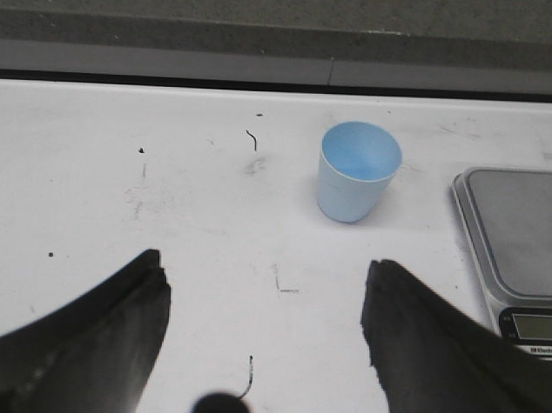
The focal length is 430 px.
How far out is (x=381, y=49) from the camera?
497 mm

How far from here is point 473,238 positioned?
0.409 meters

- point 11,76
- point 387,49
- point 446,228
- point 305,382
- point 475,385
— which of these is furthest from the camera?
point 11,76

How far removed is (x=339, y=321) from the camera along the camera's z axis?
14.88 inches

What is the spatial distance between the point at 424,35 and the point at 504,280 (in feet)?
0.928

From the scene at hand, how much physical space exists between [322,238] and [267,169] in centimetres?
10.4

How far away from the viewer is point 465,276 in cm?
41.2

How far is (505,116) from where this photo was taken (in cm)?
55.4

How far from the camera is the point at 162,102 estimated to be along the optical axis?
52.3cm

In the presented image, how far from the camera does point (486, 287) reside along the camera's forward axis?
38.4cm

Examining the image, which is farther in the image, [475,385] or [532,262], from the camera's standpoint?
[532,262]

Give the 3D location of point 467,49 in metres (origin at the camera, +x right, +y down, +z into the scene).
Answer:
(0.225, -0.185, 0.496)

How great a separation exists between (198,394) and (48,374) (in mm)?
297

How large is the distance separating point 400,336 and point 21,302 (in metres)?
0.364

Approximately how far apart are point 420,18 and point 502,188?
0.225 m

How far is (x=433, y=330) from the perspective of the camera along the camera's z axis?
8.4cm

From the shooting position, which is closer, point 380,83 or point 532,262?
point 532,262

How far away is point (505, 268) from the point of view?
0.379 metres

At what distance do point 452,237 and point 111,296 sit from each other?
1.340 feet

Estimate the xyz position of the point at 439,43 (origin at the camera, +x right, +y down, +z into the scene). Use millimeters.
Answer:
(189, -189, 489)

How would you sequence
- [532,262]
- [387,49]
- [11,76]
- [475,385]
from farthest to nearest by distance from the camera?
[11,76]
[387,49]
[532,262]
[475,385]

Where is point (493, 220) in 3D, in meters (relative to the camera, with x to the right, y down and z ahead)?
(0.205, 0.013, 0.406)

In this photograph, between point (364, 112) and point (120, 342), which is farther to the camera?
point (364, 112)
